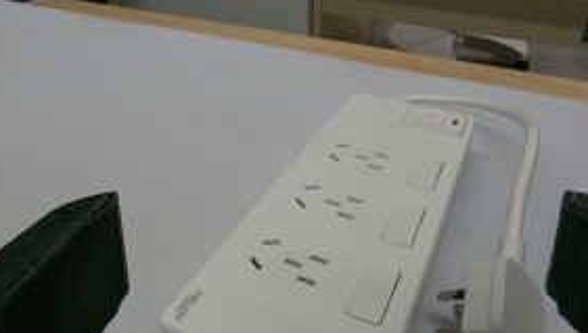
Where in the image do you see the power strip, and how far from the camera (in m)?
[329, 246], 0.197 m

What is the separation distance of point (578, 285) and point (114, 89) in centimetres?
37.8

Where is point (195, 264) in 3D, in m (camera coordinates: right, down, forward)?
(-0.048, 0.048, 0.222)

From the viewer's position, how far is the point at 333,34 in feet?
5.486

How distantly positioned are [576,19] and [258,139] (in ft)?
4.176

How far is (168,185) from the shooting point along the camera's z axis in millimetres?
276

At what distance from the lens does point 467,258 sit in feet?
0.738

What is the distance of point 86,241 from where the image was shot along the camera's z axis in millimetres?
78

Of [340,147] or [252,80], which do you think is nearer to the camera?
[340,147]

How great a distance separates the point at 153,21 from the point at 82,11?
11.4cm

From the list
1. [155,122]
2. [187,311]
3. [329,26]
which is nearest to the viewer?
[187,311]

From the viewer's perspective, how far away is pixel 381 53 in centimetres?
50.1

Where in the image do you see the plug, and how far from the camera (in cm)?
(492, 315), 15.6 cm

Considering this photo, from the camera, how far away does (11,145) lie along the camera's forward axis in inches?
12.42

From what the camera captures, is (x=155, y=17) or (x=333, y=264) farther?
(x=155, y=17)

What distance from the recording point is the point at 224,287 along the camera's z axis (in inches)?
7.07

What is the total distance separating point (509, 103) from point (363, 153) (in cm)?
17.0

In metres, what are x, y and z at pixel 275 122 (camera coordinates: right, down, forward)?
(-0.014, -0.032, 0.337)

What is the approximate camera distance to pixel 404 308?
0.557 ft
